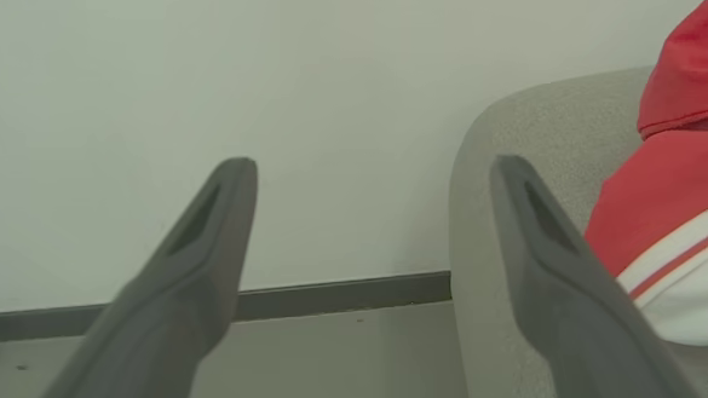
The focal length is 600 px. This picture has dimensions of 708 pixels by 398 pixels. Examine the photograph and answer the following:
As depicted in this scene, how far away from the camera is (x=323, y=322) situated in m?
0.81

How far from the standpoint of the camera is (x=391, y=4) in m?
0.59

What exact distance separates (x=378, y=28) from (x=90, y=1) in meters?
0.30

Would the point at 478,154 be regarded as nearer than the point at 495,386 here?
No

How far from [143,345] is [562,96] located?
0.50 metres

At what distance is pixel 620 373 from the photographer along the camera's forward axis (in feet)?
0.23

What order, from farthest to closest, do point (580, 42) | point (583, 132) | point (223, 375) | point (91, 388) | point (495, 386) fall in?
1. point (223, 375)
2. point (580, 42)
3. point (583, 132)
4. point (495, 386)
5. point (91, 388)

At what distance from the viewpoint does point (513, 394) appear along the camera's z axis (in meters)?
0.34

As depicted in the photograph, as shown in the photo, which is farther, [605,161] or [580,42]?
[580,42]

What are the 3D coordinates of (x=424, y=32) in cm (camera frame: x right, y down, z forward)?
(7.2, -17.4, 60.6)

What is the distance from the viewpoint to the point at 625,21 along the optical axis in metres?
0.58

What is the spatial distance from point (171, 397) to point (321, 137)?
611 mm

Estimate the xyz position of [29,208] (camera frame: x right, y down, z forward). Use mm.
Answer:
(-402, 11, 760)

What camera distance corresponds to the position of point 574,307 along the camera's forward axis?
80mm

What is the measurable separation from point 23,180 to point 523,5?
61.6 cm

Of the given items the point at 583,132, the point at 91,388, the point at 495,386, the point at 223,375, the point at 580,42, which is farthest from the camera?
the point at 223,375

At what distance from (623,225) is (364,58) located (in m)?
0.41

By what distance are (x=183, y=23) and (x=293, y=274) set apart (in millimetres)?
345

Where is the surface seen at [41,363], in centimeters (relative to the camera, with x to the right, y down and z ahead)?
(-41.6, 21.8, 82.7)

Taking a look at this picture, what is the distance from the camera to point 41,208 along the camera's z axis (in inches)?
29.90

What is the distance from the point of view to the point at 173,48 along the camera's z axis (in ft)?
2.08

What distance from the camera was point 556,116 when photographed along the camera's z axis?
0.49m
